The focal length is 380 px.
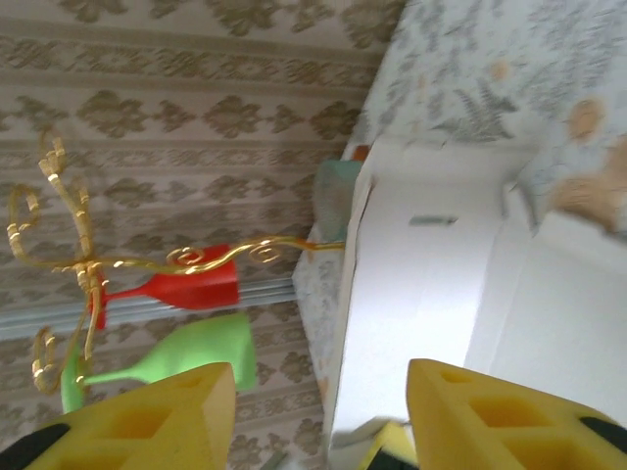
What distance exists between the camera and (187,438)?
0.064 meters

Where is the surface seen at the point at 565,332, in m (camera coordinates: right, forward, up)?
(0.163, 0.247, -0.064)

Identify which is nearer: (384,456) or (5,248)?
(384,456)

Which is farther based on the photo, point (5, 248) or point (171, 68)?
point (5, 248)

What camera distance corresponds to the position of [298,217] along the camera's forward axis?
0.702m

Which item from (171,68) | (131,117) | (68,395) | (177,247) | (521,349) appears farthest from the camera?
(177,247)

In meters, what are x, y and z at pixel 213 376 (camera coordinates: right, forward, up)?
(-0.022, 0.081, -0.030)

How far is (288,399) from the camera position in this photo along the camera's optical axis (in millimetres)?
800

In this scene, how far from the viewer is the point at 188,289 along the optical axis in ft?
1.514

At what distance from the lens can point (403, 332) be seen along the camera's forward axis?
0.276m

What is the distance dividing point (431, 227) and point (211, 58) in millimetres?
299

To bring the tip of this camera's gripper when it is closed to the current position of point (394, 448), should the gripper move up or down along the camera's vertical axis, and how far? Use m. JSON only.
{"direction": "down", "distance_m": 0.130}

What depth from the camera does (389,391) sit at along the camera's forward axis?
0.973 ft

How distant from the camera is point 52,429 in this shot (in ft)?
0.207

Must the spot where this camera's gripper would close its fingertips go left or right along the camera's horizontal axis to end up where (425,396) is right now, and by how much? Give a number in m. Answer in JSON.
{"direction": "right", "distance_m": 0.022}

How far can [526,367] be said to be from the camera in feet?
0.915

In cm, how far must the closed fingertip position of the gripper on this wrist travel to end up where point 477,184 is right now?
20.5

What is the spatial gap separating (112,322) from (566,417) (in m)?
0.870

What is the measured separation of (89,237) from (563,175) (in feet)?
1.297

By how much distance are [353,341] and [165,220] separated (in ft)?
1.496

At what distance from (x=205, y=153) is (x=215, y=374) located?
46.9 cm

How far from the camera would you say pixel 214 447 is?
0.256 ft

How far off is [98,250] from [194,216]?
17.3cm

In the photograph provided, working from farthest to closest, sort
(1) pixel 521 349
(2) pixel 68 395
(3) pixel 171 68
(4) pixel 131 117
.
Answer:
(4) pixel 131 117, (3) pixel 171 68, (2) pixel 68 395, (1) pixel 521 349

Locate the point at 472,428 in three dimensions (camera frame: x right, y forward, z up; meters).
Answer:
(0.025, 0.061, -0.031)

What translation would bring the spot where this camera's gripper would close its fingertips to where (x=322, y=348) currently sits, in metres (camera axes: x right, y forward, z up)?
(0.011, 0.618, -0.175)
